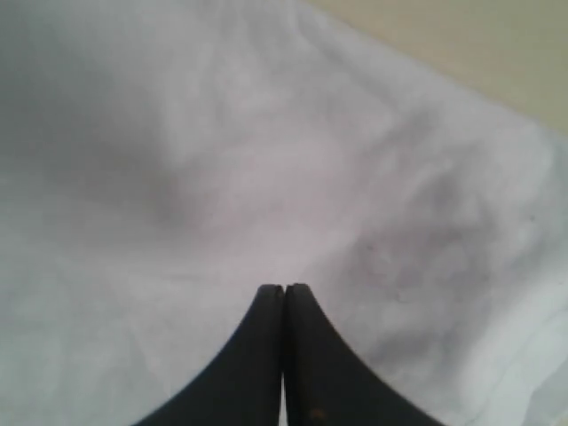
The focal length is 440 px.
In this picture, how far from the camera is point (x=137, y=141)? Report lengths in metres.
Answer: Point (x=137, y=141) sits about 0.166 m away.
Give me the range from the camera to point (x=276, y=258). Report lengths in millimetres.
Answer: I'd estimate 160 mm.
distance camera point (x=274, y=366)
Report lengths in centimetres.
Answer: About 7.8 cm from the camera.
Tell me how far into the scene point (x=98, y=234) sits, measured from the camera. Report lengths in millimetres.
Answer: 169 mm, roughly.
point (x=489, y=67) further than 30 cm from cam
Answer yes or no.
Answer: no
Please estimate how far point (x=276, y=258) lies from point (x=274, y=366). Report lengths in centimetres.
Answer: I'd say 8.3 cm.
